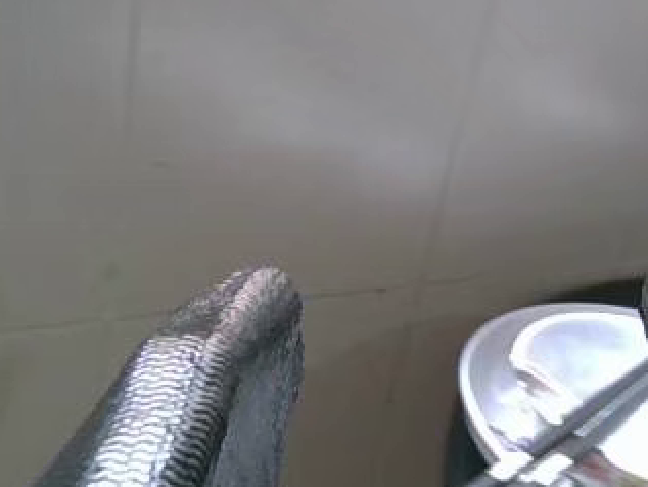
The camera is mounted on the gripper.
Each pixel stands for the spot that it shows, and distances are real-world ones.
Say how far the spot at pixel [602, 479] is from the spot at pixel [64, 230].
25.9 cm

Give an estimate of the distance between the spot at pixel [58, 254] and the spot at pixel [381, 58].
18.4 cm

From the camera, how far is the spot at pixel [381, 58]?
42.6 cm

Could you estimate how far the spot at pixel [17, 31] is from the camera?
33.5 cm

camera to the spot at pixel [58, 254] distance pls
38.9 cm

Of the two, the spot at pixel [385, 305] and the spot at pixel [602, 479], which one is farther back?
the spot at pixel [385, 305]

